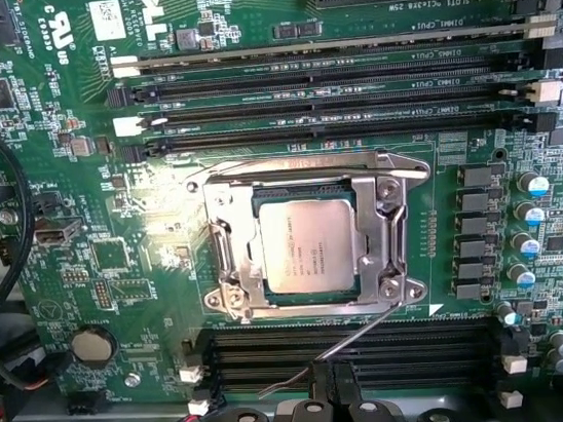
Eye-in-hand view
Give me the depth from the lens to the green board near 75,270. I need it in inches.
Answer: 7.8
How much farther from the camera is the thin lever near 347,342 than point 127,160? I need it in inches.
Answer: 1.4
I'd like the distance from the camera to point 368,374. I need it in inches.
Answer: 7.8
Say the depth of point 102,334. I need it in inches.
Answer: 8.1
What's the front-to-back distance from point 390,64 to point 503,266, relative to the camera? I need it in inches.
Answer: 1.0
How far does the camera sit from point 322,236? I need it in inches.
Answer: 6.7
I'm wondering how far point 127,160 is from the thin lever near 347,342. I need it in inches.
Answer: 5.0
